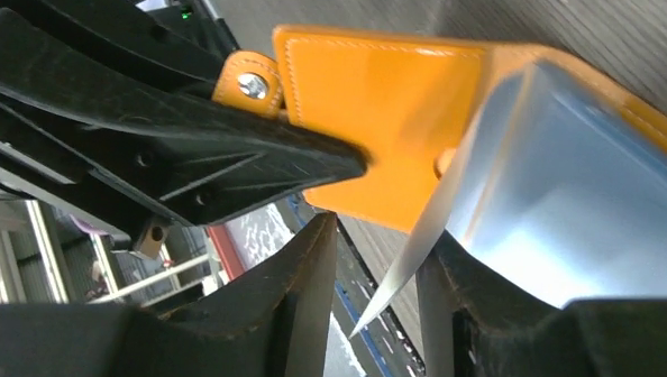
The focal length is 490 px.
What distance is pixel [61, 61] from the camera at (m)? 0.152
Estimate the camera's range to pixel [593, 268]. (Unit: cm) 13.2
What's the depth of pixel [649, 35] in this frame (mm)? 102
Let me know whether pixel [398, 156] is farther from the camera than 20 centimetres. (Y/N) N
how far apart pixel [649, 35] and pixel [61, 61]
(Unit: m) 0.161
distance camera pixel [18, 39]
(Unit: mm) 146
